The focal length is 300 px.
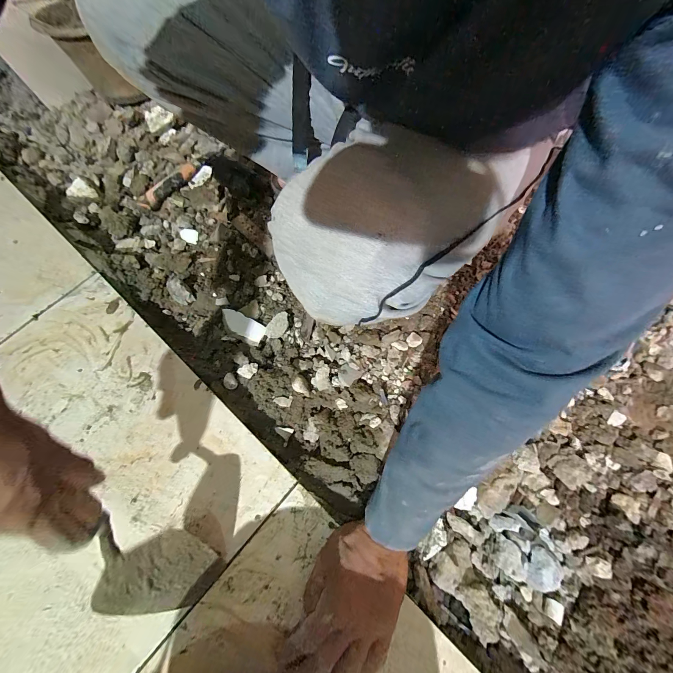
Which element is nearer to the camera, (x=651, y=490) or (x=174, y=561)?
(x=174, y=561)

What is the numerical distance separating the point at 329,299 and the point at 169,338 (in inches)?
16.54

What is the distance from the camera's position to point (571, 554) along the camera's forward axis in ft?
1.199

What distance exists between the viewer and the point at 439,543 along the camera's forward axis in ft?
1.206

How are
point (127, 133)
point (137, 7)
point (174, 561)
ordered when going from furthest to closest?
point (127, 133) → point (137, 7) → point (174, 561)

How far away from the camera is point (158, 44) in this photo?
0.369 metres

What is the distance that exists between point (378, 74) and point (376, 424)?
387 mm

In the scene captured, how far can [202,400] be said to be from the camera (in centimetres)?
43.2

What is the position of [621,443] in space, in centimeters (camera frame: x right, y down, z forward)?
(39.4, 14.9, 41.5)

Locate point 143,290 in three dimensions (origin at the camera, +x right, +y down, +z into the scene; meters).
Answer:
(-0.353, -0.084, 0.548)

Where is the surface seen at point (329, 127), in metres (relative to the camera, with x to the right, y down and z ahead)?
(-0.010, -0.319, 0.458)

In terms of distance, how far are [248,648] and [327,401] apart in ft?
0.935

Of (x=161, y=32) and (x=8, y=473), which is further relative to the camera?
(x=161, y=32)

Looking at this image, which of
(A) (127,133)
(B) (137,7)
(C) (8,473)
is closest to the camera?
(C) (8,473)

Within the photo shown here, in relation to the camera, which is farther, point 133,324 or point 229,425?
point 133,324

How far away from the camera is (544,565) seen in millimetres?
360

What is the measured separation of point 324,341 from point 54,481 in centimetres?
36.2

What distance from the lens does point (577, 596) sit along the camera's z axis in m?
0.364

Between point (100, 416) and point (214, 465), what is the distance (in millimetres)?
189

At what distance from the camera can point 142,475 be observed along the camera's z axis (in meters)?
0.394

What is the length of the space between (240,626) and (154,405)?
0.945ft

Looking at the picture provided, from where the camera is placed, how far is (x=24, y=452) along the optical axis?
0.681 feet

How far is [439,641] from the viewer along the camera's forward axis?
12.51 inches
